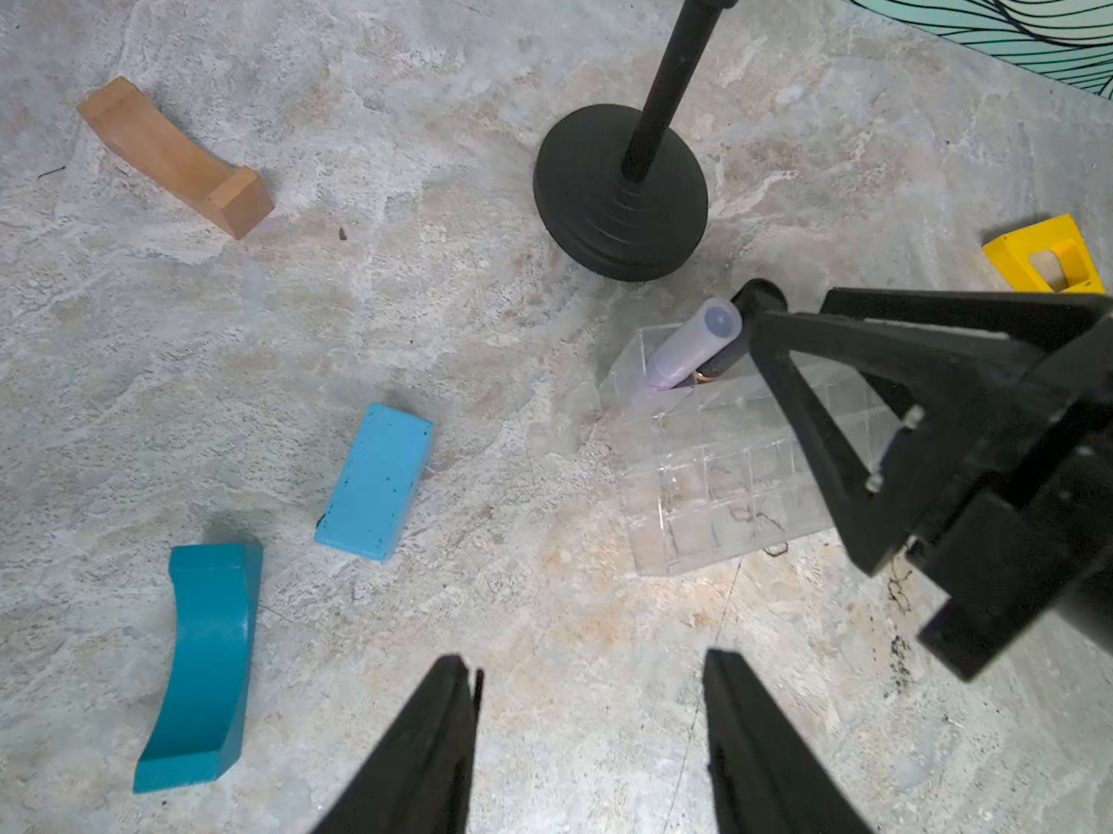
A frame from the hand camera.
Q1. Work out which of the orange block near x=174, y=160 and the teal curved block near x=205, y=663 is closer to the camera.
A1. teal curved block

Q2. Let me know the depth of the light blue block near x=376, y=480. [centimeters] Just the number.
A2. 21.2

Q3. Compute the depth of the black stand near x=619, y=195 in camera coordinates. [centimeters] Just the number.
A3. 30.0

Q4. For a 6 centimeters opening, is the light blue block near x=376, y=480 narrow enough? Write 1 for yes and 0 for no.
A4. 1

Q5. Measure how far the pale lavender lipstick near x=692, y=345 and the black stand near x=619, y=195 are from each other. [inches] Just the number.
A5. 5.1

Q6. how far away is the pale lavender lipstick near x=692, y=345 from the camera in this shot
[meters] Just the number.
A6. 0.211

